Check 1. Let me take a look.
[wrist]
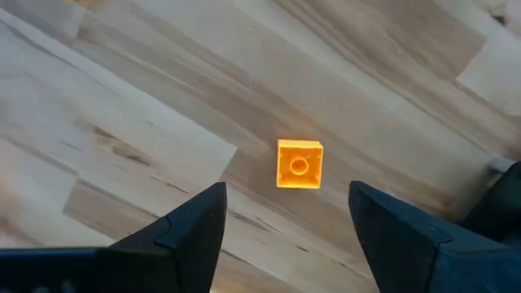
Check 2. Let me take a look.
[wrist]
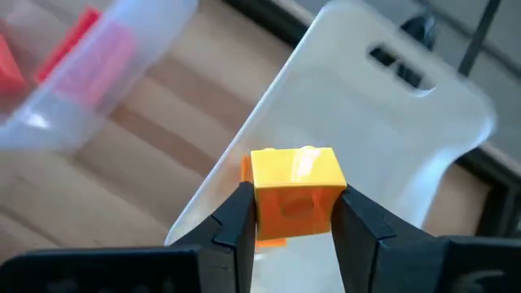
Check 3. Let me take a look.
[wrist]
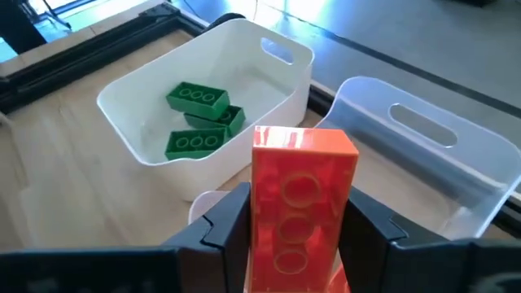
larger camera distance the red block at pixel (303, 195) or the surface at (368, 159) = surface at (368, 159)
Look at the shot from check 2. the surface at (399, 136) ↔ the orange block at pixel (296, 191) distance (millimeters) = 199
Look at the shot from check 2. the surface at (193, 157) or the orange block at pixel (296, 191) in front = orange block at pixel (296, 191)
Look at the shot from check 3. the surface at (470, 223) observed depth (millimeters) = 227
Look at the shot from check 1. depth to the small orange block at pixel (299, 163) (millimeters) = 193
